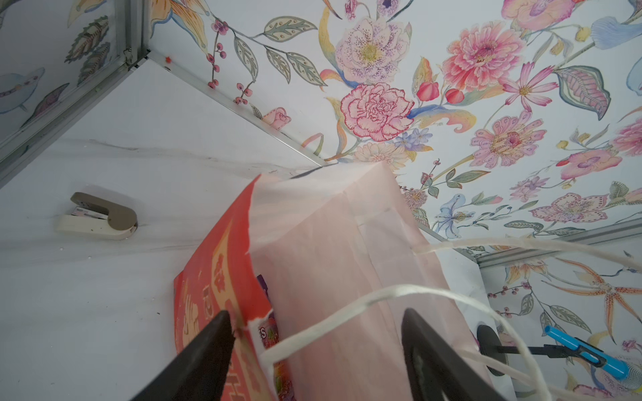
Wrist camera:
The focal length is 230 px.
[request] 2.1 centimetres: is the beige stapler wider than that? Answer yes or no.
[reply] Yes.
